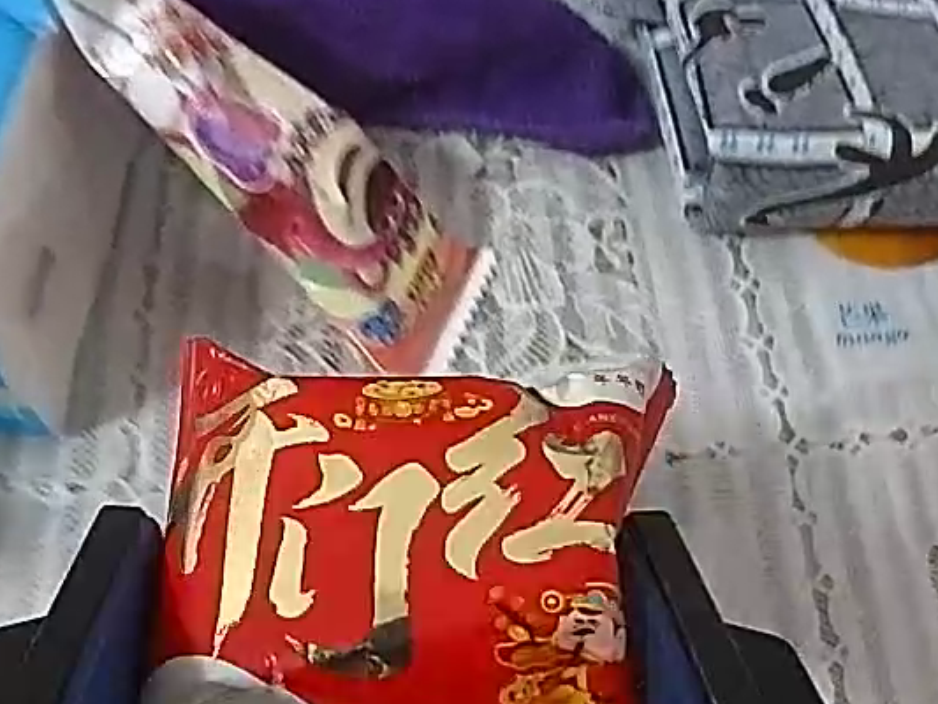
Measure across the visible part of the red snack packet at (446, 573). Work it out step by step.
Real size ≈ 4.4 cm
Edges: (163, 555), (622, 585)
Apparent size = √((622 - 163)² + (585 - 555)²) = 460 px
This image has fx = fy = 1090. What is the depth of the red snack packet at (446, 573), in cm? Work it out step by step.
Distance from the camera = focal length · real size / apparent size = 1090 · 4.4 / 460 = 10.4 cm
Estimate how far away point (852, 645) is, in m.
0.167
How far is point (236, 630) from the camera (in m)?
0.095
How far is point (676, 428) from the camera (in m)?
0.196
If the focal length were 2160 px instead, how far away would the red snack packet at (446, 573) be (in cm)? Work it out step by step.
Distance from the camera = focal length · real size / apparent size = 2160 · 4.4 / 460 = 20.7 cm
